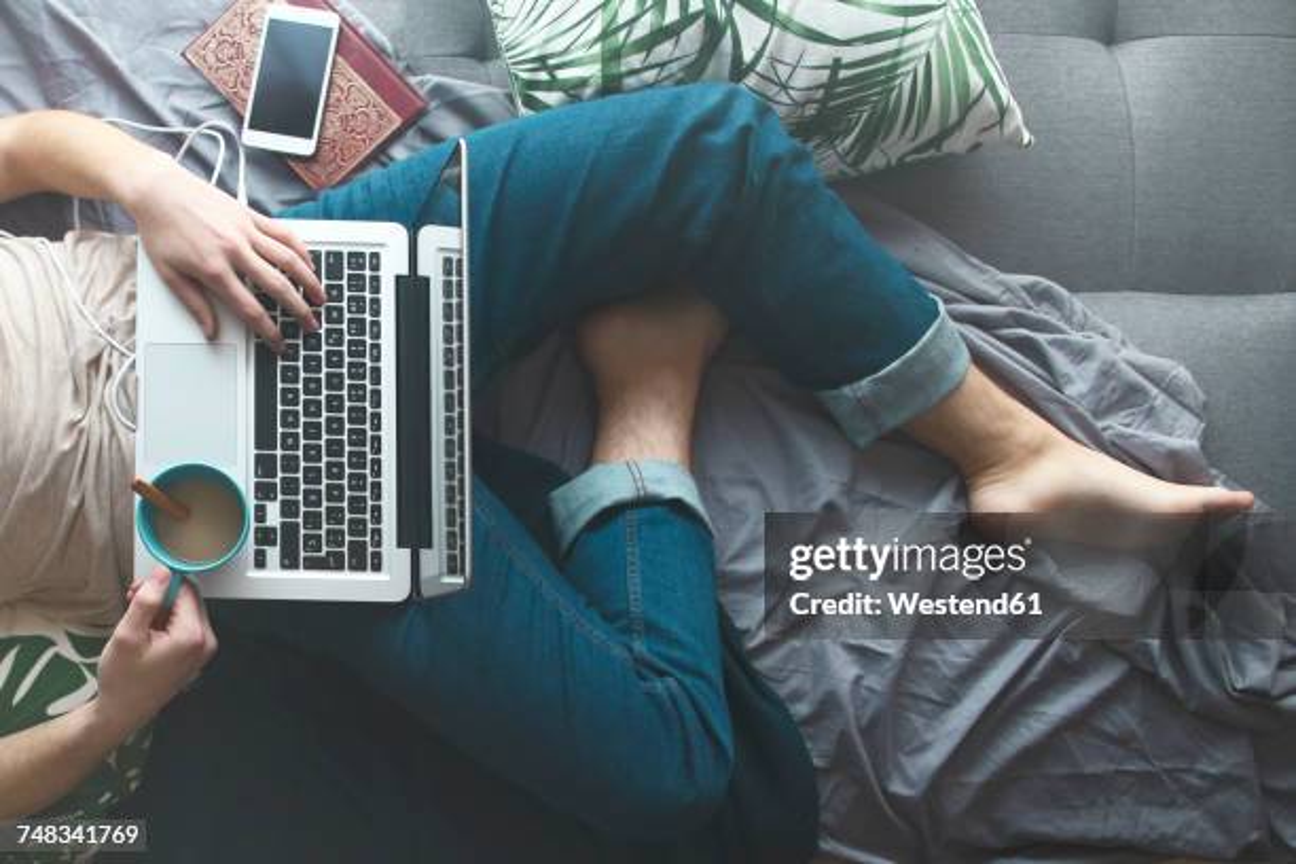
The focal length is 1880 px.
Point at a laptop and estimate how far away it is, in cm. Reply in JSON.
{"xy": [331, 416], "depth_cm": 150.2}
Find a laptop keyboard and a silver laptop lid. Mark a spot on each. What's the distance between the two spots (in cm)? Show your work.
Laptop keyboard: pixel (325, 426), depth ≈ 150.1 cm
Silver laptop lid: pixel (443, 418), depth ≈ 149.5 cm
Difference in the image plane ≈ 9.6 cm
Depth difference = 150.1 - 149.5 = 0.6 cm
Distance = √(difference in the image plane² + depth difference²) = √(9.6² + 0.6²) = 9.6 cm
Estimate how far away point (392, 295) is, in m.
1.512
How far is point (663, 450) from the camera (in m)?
1.632
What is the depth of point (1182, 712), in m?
1.625
